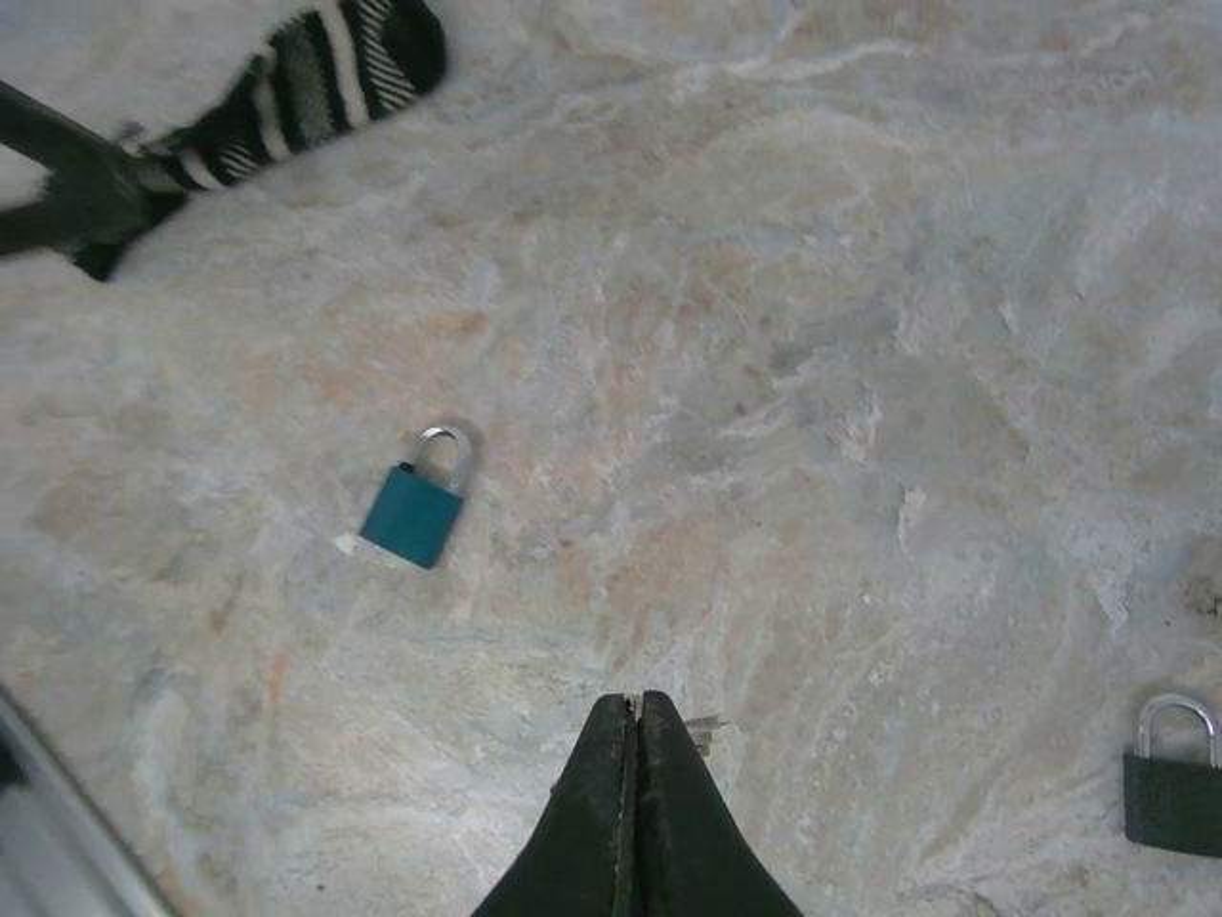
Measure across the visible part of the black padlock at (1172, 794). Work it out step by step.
Physical span: about 5.0 cm
Endpoints: (1172, 694), (1172, 851)
Span in pixels = 851 - 694 = 157 px
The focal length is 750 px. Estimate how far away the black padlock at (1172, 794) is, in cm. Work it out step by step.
Distance = focal length * physical span / span in pixels = 750 * 5.0 / 157 = 23.9 cm
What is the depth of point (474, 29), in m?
0.400
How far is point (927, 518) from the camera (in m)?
0.293
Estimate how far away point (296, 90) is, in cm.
40.4
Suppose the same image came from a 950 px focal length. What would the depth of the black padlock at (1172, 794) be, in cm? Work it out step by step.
Distance = focal length * physical span / span in pixels = 950 * 5.0 / 157 = 30.3 cm
